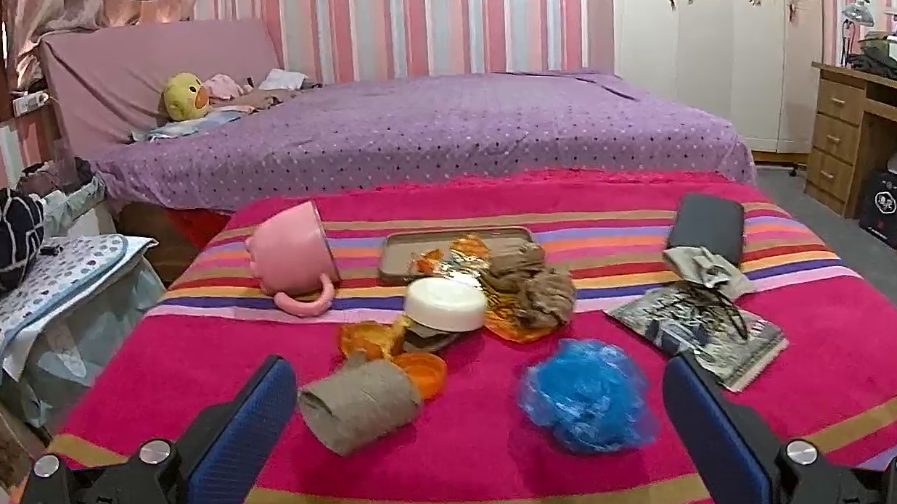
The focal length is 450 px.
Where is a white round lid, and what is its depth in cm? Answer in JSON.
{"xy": [445, 304], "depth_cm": 30.8}
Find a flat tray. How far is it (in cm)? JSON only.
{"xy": [404, 254], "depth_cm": 43.5}
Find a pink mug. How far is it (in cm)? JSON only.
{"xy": [292, 248], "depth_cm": 35.4}
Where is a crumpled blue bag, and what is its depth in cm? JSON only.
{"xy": [584, 402], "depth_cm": 21.1}
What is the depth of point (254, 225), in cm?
50.3
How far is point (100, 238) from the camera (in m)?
0.604
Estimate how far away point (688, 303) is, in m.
0.327
